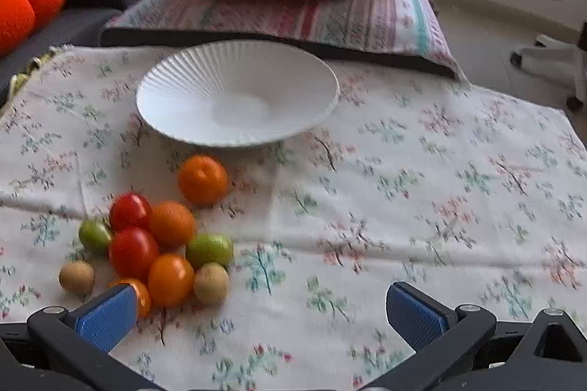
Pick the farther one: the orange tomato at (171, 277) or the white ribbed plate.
The white ribbed plate
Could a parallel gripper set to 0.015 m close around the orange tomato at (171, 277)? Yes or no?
No
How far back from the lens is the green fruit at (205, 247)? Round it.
Around 0.27 m
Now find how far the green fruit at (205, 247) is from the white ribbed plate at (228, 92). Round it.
Around 0.23 m
